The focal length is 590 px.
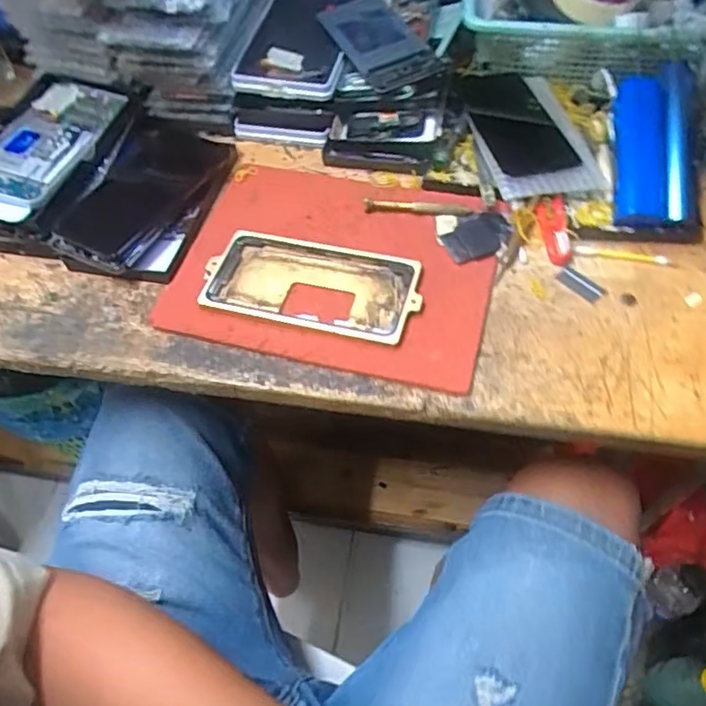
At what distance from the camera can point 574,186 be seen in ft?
1.63

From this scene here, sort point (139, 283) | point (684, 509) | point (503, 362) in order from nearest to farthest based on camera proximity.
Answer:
point (503, 362), point (139, 283), point (684, 509)

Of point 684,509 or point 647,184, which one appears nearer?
point 647,184

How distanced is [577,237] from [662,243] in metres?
0.07

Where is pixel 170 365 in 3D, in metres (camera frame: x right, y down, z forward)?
(-0.135, 0.009, 0.439)

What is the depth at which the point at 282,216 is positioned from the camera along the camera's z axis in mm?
515

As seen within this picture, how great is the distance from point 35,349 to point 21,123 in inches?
8.31

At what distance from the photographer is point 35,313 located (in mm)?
467

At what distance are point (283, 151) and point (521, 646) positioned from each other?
0.47m

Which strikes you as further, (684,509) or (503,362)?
(684,509)

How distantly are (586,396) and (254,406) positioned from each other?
69.5 centimetres

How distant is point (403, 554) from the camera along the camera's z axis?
1.02 meters

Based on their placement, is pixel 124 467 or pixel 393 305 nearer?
pixel 393 305

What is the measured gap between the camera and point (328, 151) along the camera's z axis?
555 millimetres

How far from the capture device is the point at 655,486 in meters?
0.75

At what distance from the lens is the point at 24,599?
0.34 m

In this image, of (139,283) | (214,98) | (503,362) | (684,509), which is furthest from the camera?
(684,509)

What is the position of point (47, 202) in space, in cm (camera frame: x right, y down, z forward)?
(-24.4, -12.0, 47.4)

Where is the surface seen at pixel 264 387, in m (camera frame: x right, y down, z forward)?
(-0.064, 0.025, 0.431)

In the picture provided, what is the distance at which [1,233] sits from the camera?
484mm

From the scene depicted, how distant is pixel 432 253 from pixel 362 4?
1.053ft

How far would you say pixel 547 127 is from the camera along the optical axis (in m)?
0.62

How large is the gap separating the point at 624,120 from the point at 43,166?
1.594 ft
